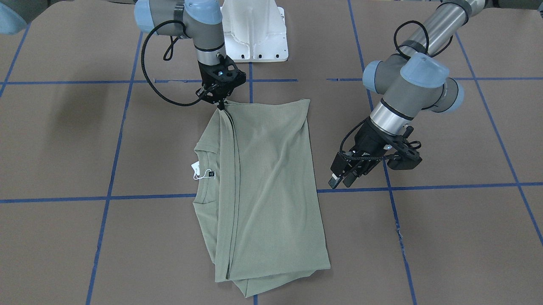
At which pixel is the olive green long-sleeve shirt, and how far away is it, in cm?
(257, 203), 80.6 cm
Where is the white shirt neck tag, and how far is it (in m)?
(195, 167), 0.852 m
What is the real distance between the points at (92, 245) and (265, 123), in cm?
57.8
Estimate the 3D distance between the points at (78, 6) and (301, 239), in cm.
118.5
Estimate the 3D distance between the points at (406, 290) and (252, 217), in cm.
43.2
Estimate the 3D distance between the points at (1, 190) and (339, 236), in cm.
93.6
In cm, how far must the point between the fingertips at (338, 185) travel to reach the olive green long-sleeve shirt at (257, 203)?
23.1
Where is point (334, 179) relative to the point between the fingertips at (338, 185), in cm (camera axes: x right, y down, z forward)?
-1.8, -1.7, -3.6
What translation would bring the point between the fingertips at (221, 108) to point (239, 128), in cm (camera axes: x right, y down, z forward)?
5.7, 6.1, 0.3
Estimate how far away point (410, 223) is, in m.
0.82
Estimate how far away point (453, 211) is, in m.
0.84
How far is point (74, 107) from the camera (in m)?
0.92
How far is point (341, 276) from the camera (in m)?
0.75
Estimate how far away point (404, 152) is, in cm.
55.8
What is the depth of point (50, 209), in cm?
78.8
